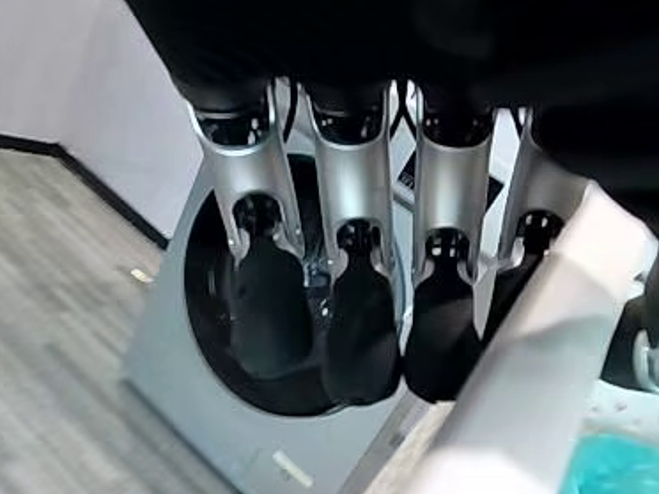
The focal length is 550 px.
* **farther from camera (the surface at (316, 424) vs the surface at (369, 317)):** surface at (316, 424)
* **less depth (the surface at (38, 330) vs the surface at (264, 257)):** surface at (264, 257)
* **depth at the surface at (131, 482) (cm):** 93
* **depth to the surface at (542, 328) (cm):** 9
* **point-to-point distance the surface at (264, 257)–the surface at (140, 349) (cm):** 106
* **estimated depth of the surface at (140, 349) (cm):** 111
